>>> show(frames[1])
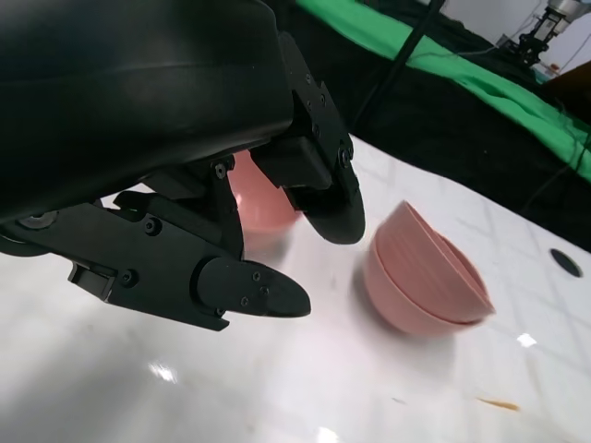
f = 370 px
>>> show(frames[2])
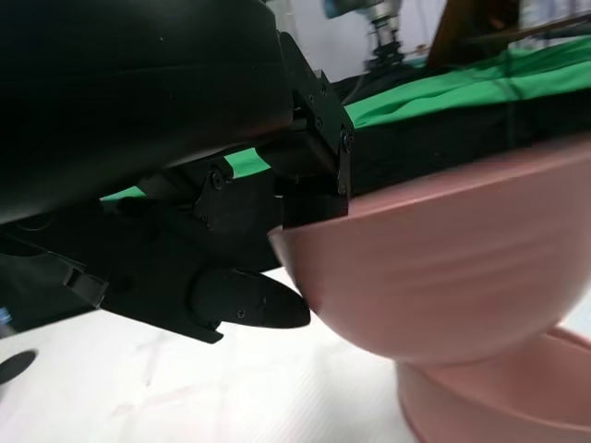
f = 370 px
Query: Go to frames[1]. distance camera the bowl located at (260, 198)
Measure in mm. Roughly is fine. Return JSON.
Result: {"value_mm": 332}
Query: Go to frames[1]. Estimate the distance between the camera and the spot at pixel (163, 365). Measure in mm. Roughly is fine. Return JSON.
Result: {"value_mm": 230}
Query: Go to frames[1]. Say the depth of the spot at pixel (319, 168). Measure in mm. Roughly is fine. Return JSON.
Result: {"value_mm": 125}
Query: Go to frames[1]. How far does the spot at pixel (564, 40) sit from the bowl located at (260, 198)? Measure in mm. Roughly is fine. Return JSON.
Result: {"value_mm": 1403}
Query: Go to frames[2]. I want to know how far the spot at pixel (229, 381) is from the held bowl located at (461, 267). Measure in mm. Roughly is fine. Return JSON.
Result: {"value_mm": 284}
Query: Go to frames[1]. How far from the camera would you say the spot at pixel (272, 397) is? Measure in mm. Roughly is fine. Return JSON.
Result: {"value_mm": 244}
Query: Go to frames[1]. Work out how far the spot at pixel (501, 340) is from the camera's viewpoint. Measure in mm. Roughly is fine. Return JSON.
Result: {"value_mm": 386}
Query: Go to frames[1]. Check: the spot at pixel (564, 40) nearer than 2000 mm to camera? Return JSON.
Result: {"value": true}
